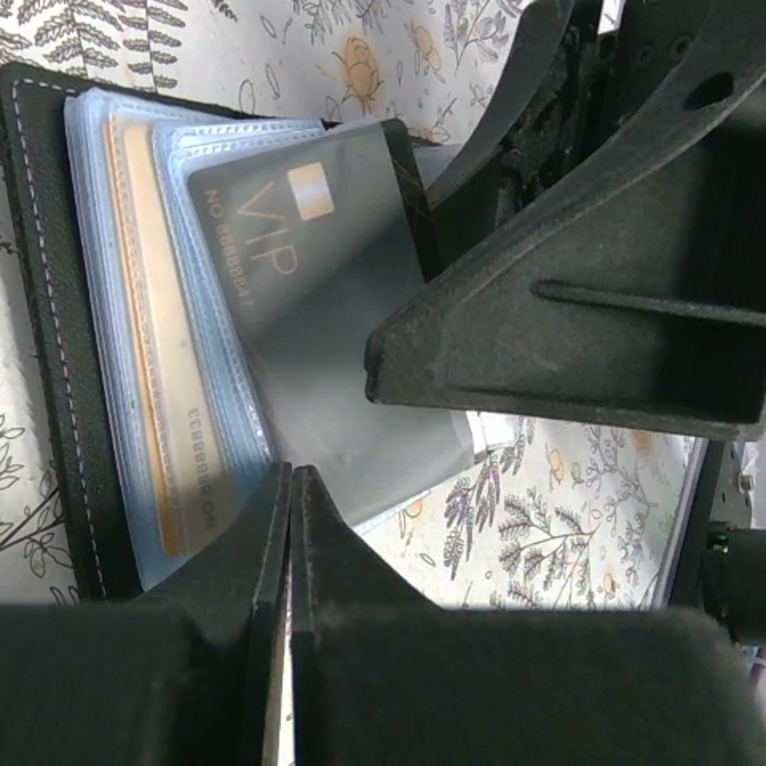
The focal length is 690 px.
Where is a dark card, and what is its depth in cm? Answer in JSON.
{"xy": [310, 208], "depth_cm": 14.9}
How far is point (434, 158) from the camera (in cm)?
20.5
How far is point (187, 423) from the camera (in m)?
0.13
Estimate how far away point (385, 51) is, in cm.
22.1
